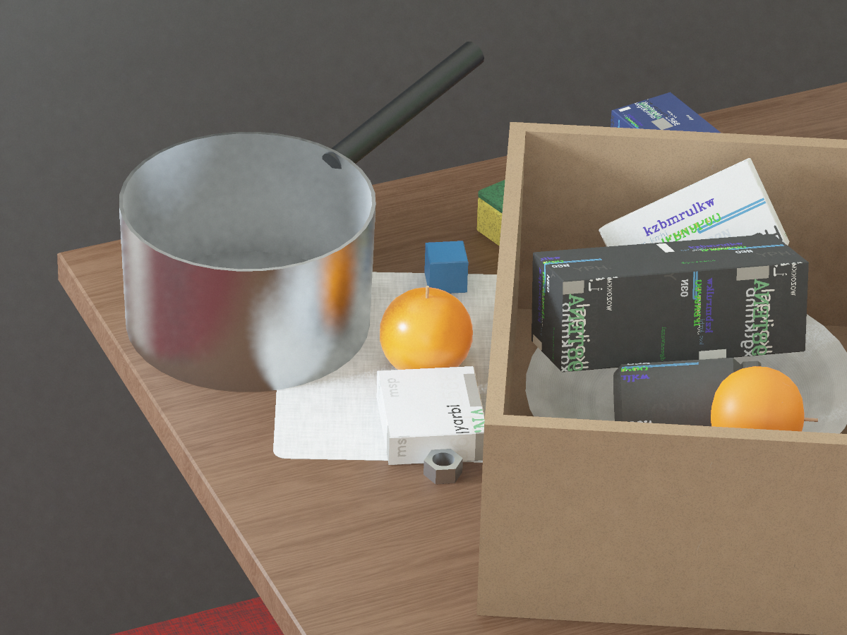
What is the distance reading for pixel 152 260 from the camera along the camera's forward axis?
2.98 meters

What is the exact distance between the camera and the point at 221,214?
315.2 centimetres

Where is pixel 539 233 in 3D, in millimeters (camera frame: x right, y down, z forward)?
(92, -66, 3076)

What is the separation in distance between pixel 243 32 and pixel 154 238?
381mm

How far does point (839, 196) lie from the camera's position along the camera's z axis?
3.04m

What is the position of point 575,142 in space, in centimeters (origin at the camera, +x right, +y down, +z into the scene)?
(11.8, -13.6, 302.6)

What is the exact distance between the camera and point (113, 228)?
3.50 meters

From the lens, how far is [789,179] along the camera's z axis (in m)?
3.03

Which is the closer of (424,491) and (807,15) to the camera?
(424,491)

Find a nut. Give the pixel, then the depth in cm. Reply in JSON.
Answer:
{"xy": [442, 466], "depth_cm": 292.5}

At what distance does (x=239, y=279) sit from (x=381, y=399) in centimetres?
14.3

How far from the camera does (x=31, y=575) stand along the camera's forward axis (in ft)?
12.09

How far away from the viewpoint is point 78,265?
3.16 metres

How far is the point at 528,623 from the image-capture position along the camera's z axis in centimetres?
279.6

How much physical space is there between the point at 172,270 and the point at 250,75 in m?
0.54

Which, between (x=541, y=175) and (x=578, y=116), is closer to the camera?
(x=541, y=175)

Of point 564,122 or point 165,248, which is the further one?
point 564,122

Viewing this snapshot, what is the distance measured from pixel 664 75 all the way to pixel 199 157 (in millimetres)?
697
